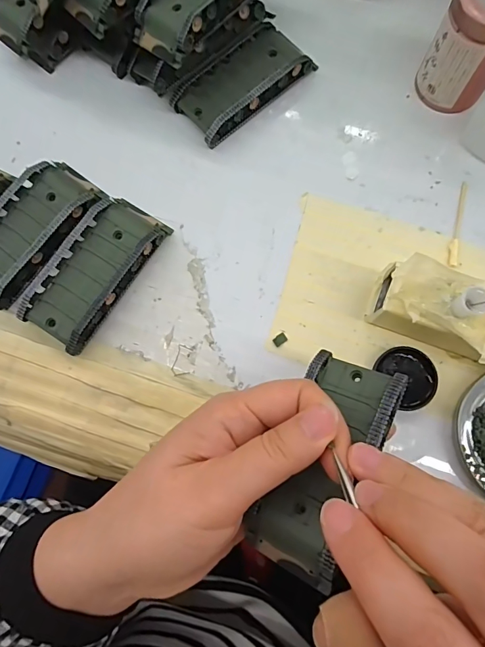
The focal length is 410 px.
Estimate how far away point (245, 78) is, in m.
0.267
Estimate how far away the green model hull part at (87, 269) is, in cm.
25.1
